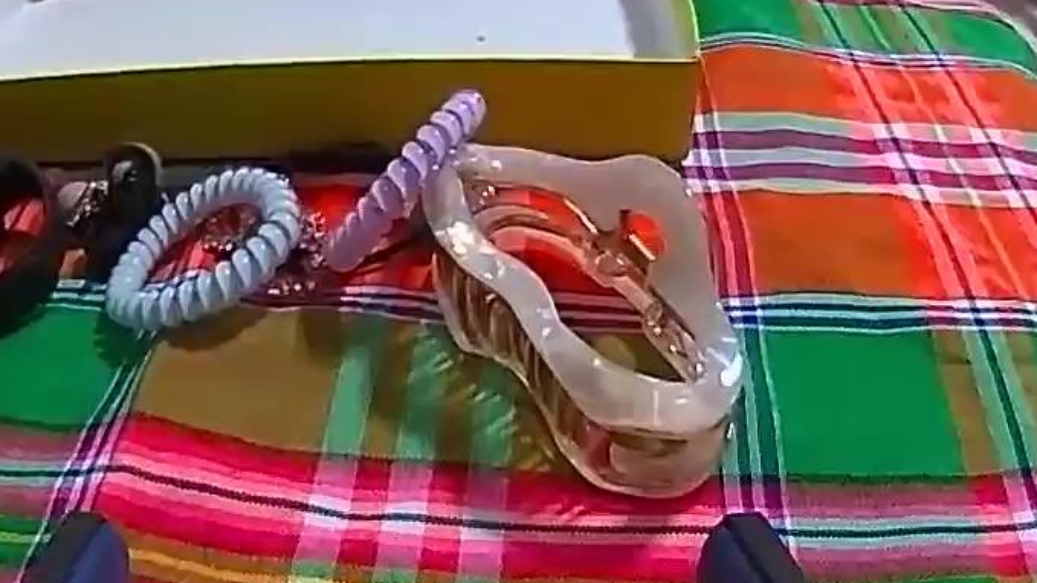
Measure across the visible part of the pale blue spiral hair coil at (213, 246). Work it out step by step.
Actual size ~ 5.4 cm
Endpoints: (111, 318), (292, 191)
Size in the image = sqrt((292 - 111)**2 + (318 - 191)**2) = 221 px
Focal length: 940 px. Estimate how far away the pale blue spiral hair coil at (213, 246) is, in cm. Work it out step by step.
Distance from the camera = focal length * actual size / size in the image = 940 * 5.4 / 221 = 23.0 cm
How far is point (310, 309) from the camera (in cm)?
22.7
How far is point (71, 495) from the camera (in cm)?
18.9
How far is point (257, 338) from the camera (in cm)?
22.1
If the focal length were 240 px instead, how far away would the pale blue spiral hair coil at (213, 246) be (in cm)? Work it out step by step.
Distance from the camera = focal length * actual size / size in the image = 240 * 5.4 / 221 = 5.9 cm
